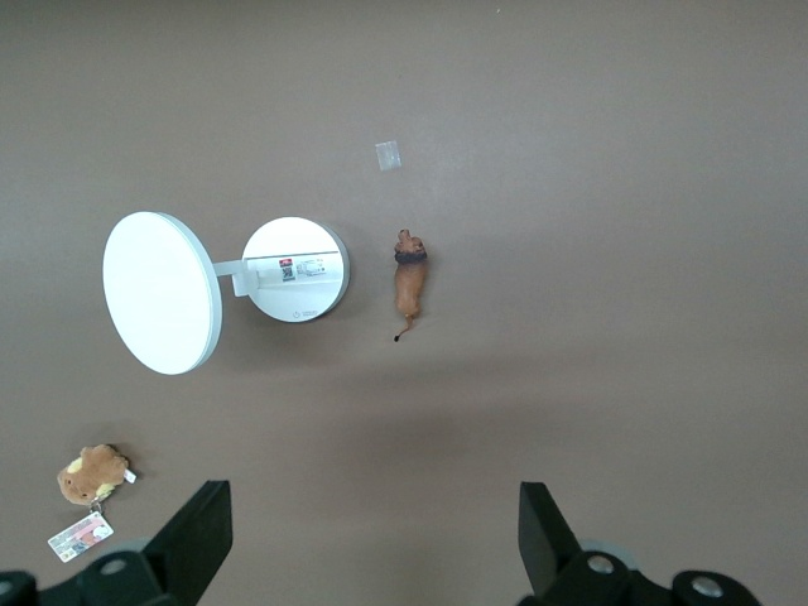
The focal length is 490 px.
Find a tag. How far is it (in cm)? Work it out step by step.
Pixel: (91, 529)
Edge pixels: (55, 552), (105, 521)
Span in the image = √((105 − 55)² + (552 − 521)²) = 59 px
True span ≈ 7.9 cm
Distance from the camera = focal length × true span / span in the image = 490 × 7.9 / 59 = 65.6 cm
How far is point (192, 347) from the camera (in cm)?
33.6
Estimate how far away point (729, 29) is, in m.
0.509
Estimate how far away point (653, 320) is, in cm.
55.1
